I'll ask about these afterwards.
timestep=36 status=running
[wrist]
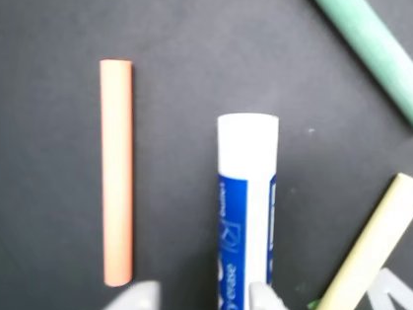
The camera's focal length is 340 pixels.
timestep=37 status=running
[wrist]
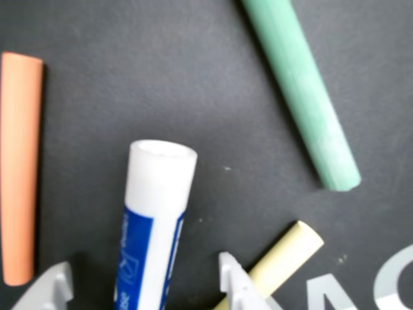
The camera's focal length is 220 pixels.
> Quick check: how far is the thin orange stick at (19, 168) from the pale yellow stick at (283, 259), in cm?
8.5
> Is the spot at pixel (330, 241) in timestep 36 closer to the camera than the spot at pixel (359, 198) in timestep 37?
no
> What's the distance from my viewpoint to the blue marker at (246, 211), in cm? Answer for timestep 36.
10.0
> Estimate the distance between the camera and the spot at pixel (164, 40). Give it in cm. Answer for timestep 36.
11.1
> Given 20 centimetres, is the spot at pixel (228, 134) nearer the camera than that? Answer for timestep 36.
yes
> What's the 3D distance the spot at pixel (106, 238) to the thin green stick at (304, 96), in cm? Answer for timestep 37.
7.9
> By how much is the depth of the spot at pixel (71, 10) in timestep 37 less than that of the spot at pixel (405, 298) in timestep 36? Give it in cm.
5.2
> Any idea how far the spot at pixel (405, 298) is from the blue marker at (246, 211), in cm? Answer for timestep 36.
6.4
